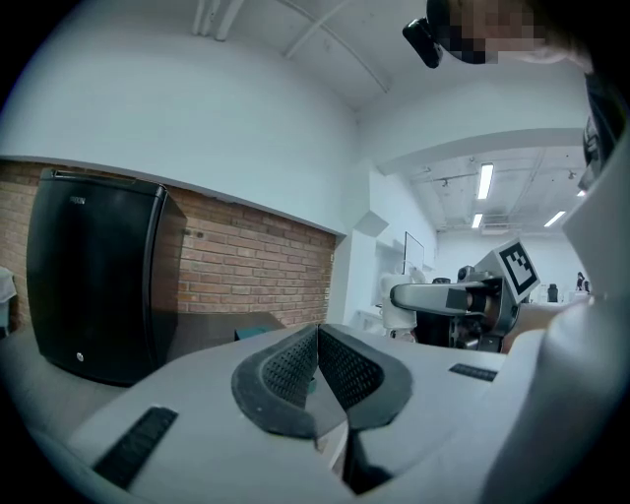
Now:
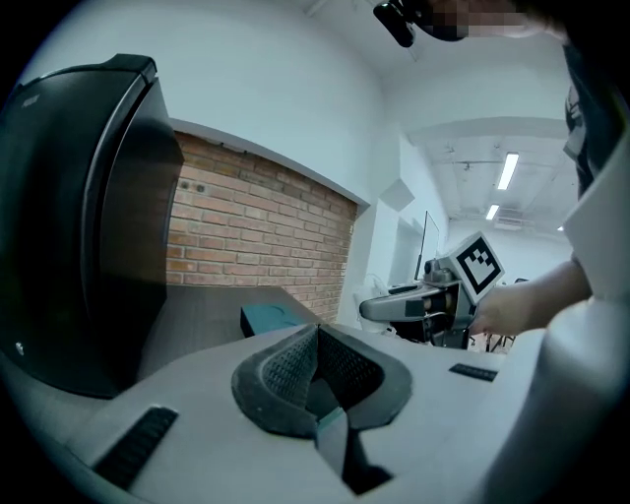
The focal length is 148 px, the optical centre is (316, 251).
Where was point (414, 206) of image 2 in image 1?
[392, 229]
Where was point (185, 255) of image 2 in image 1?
[189, 288]
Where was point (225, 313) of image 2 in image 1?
[223, 334]
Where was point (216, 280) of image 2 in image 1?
[214, 308]
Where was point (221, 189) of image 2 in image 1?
[217, 234]
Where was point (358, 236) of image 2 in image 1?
[338, 263]
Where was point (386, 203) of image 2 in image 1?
[361, 232]
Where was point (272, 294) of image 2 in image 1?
[262, 319]
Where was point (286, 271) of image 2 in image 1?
[274, 298]
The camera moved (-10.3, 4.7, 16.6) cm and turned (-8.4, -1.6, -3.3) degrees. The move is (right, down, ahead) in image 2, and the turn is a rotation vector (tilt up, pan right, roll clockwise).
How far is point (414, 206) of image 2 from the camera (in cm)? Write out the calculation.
In image 1: (392, 229)
Lens distortion: too large to triangulate
Depth ≈ 182.2 cm
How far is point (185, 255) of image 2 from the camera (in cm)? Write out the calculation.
In image 1: (189, 288)
Lens distortion: too large to triangulate
Depth ≈ 53.4 cm
